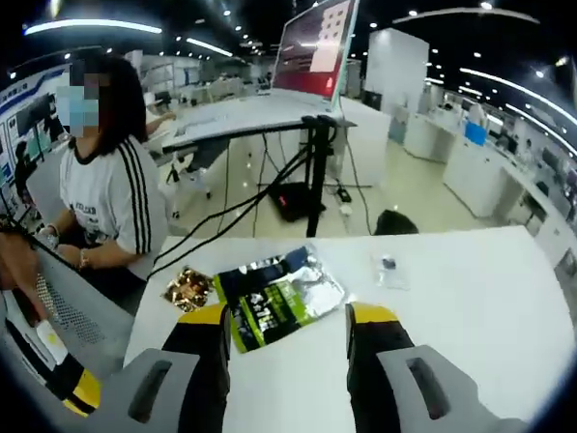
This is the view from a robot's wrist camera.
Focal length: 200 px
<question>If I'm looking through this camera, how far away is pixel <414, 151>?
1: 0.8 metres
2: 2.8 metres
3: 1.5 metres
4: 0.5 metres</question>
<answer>2</answer>
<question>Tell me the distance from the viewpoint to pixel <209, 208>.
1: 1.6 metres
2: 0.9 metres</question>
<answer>1</answer>
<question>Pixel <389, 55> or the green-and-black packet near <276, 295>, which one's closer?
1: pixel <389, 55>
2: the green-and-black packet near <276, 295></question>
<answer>2</answer>
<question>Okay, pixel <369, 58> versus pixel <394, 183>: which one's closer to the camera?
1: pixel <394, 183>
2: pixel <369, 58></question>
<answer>1</answer>
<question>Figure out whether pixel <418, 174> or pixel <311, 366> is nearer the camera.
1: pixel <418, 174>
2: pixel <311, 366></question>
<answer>2</answer>
